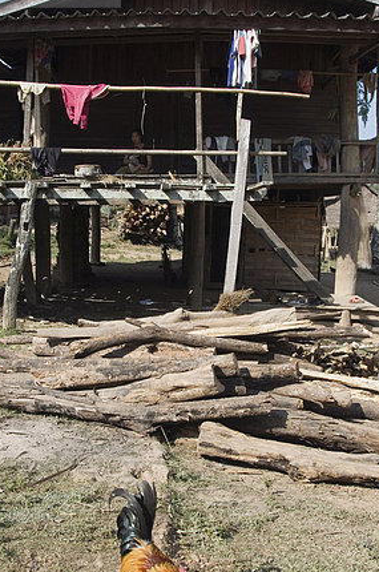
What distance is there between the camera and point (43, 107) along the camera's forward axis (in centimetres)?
1372

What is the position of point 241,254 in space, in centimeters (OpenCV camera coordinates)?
(134, -80, 1759)

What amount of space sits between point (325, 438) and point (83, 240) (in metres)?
14.9

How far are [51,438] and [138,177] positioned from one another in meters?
7.21

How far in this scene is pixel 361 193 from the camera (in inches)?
591

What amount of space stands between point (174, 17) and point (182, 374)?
8.54 metres

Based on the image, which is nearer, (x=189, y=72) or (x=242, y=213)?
(x=242, y=213)

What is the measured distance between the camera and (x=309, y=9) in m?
15.2

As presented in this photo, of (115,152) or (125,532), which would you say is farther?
(115,152)

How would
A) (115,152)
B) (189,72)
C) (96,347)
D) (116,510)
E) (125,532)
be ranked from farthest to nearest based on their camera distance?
(189,72) > (115,152) > (96,347) > (116,510) > (125,532)

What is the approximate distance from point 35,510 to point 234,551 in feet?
5.21

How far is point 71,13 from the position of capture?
47.7 ft

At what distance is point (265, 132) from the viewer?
16820 mm

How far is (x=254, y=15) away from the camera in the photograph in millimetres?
12999

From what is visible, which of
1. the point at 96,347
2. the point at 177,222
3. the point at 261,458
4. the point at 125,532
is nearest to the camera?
the point at 125,532

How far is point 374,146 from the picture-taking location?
580 inches

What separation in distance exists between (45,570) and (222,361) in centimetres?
311

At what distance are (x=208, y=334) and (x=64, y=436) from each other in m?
2.14

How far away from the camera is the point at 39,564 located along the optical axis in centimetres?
453

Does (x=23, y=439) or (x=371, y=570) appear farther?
(x=23, y=439)

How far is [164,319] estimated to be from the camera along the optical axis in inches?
342

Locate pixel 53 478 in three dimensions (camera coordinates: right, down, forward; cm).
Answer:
(-120, 170, 594)

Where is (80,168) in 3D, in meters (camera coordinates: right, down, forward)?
(-2.02, -2.18, 12.66)
